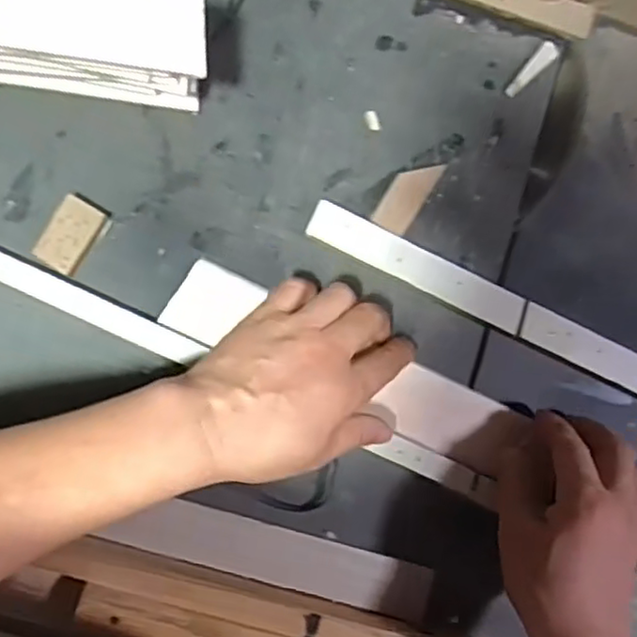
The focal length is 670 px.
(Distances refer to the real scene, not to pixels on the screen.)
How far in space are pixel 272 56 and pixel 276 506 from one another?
0.32 metres

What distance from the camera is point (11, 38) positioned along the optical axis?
0.40 metres

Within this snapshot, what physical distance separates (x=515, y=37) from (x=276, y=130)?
192 mm

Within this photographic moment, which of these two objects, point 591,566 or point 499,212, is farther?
point 499,212

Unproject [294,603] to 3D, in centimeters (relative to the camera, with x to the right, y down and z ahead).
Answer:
(-1.6, 19.1, 44.6)

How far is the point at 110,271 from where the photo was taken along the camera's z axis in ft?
1.51

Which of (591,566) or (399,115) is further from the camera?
(399,115)

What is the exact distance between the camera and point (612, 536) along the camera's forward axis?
39.6 centimetres

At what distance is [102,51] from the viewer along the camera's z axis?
387 mm

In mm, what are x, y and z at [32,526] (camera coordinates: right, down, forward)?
(-128, 93, 299)

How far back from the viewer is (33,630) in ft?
1.31

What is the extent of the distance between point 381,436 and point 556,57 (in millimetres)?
310

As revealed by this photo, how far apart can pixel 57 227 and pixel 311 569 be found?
0.30m

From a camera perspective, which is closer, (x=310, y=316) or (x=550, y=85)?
(x=310, y=316)

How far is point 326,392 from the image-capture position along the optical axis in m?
0.39

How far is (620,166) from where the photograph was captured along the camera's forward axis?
0.50m

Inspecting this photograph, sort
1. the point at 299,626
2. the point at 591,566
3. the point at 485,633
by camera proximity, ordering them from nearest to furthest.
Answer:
the point at 591,566, the point at 299,626, the point at 485,633

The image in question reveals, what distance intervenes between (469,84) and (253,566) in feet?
1.27

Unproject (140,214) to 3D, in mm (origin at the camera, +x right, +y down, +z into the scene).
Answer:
(-125, -73, 469)

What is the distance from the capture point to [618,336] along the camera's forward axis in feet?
1.66

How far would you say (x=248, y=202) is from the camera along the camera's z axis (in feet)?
1.56

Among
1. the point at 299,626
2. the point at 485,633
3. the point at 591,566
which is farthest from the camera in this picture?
the point at 485,633

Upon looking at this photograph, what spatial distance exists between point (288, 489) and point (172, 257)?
182 mm
